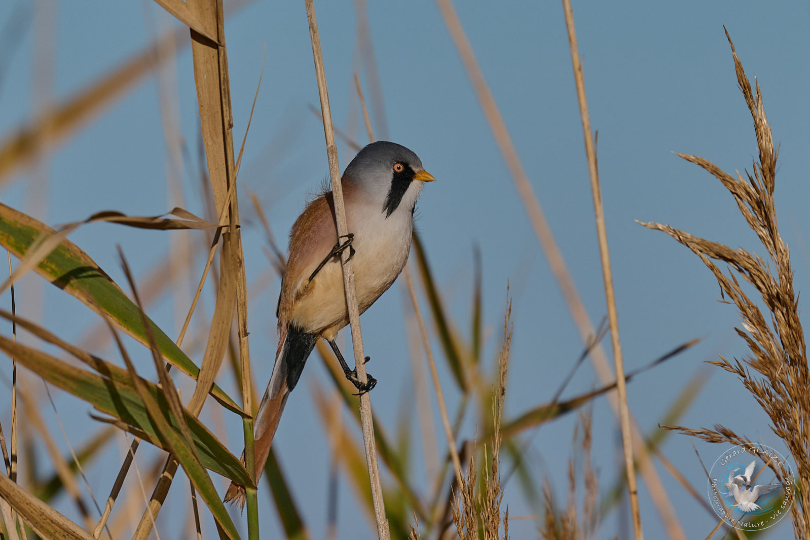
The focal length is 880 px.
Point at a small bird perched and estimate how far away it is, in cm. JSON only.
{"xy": [322, 273], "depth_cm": 30.3}
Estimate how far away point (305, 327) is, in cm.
32.4
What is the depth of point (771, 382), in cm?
23.7
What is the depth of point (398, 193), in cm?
31.7
